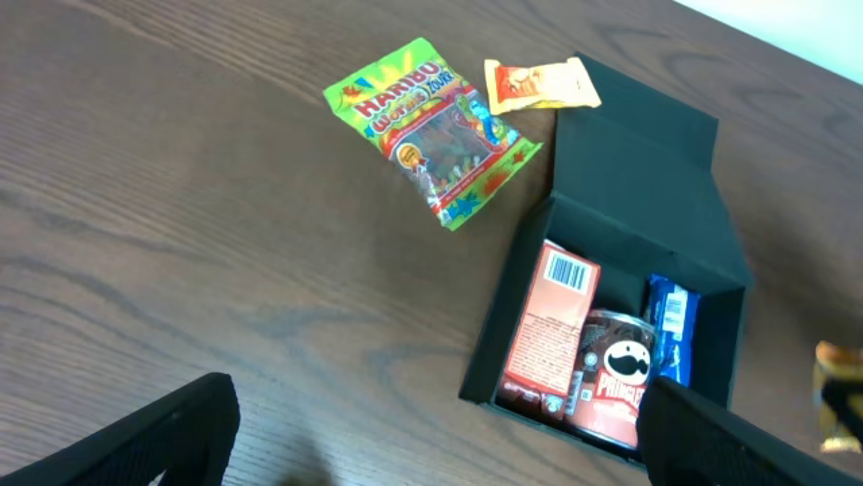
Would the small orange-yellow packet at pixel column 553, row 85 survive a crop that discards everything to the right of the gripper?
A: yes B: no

B

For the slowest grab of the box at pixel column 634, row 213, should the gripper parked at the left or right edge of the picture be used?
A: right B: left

B

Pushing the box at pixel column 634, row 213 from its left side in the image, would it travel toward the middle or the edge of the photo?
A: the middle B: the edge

B

